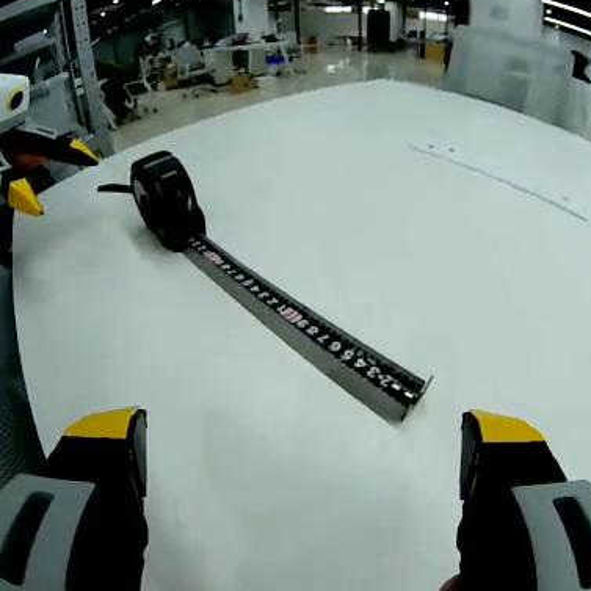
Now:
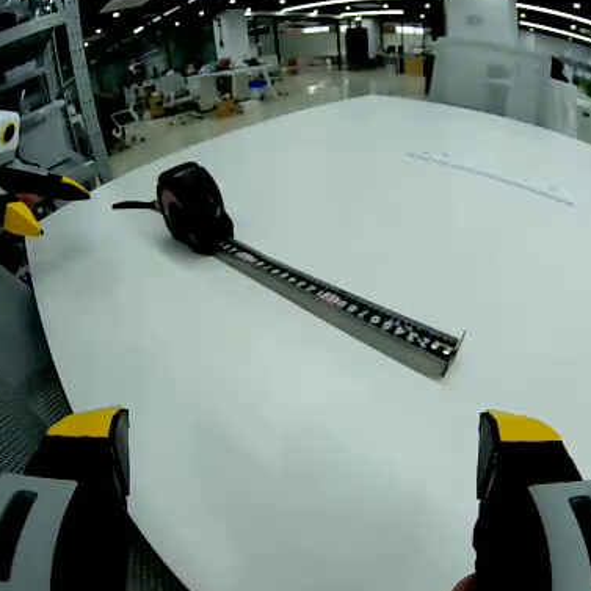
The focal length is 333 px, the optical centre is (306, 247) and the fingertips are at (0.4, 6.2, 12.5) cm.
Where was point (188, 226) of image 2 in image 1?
[158, 219]
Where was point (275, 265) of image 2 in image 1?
[240, 270]
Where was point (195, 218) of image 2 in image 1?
[164, 211]
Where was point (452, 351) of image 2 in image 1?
[415, 395]
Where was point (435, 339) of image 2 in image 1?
[398, 378]
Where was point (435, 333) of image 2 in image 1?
[399, 370]
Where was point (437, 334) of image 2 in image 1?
[402, 373]
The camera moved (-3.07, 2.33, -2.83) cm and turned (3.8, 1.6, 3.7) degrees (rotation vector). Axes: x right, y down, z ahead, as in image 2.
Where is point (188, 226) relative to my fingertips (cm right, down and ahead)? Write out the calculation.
In image 1: (158, 219)
Lens distortion: too large to triangulate
Depth by eye ~ 32.5 cm
Right of the camera ~ -12.0 cm
Down from the camera ~ -2.1 cm
Offset = (right, down, depth) - fingertips = (-12.0, -2.1, 32.5) - (0.4, 6.2, 12.5) = (-12.4, -8.3, 20.0) cm
Between the fingers? no
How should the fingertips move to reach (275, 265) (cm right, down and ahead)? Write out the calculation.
In image 1: (240, 270)
Lens distortion: small
Without the rotation = (240, 270) rotated by (-3.8, -1.6, -3.7) degrees = (232, 297)
Disparity in x = 232 - 275 = -43 px
Pixels from centre = 232 - 306 = -74 px
Depth = (focal length * move right - pixels from centre * move ahead) / disparity = (333 * (-3.07) - (-74) * (-2.83)) / (-43) = (-1022.31 - 209.42) / (-43) = -1231.73 / (-43) = 28.6 cm
Right of the camera = (x - centre x) * depth / focal length = (275 - 306) * 28.6 / 333 = -2.7 cm
Down from the camera = (y - centre y) * depth / focal length = (265 - 247) * 28.6 / 333 = 1.5 cm
Offset = (right, down, depth) - fingertips = (-2.7, 1.5, 28.6) - (0.4, 6.2, 12.5) = (-3.1, -4.7, 16.1) cm
Between the fingers? no
